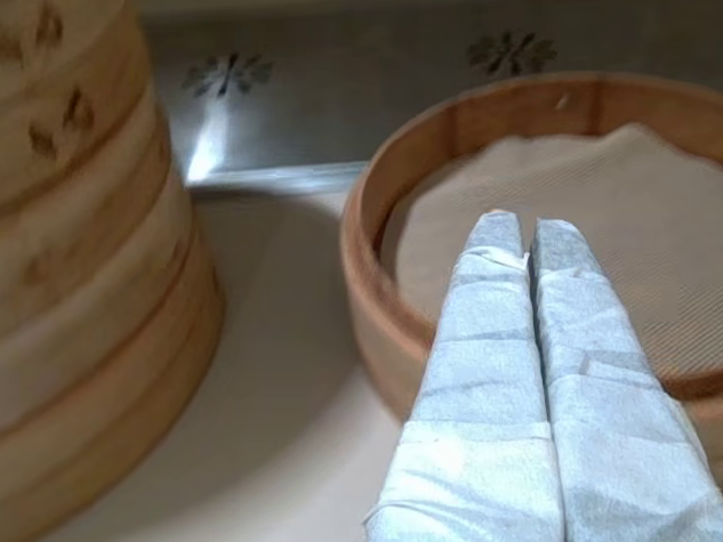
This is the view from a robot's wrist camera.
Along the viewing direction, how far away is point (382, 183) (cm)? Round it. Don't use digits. forty centimetres
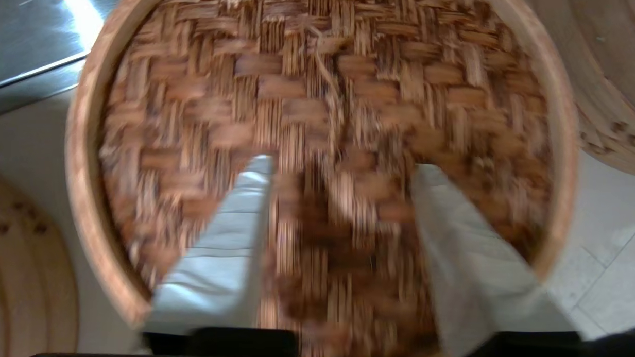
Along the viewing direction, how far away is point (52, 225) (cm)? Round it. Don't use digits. twenty-seven centimetres
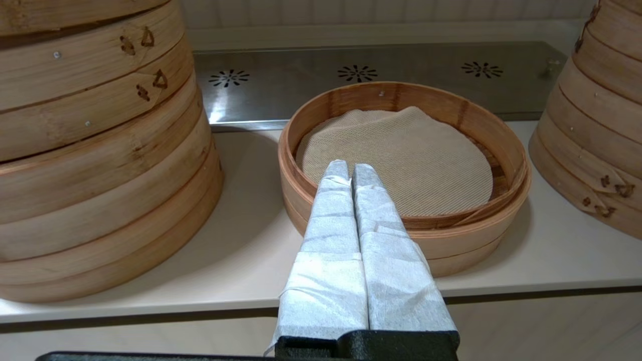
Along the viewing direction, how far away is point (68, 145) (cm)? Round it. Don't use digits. twenty-two centimetres
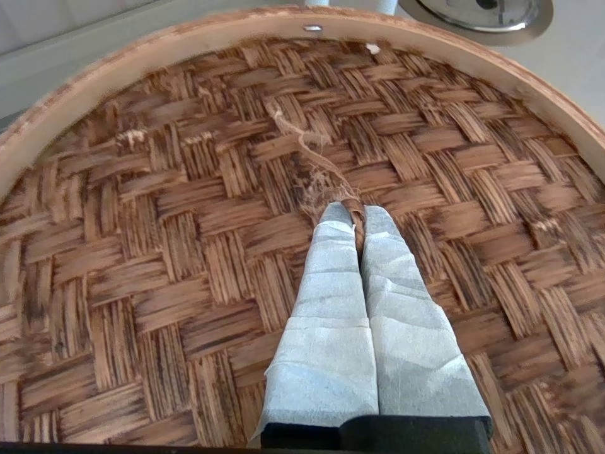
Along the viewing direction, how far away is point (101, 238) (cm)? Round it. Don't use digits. fifteen centimetres
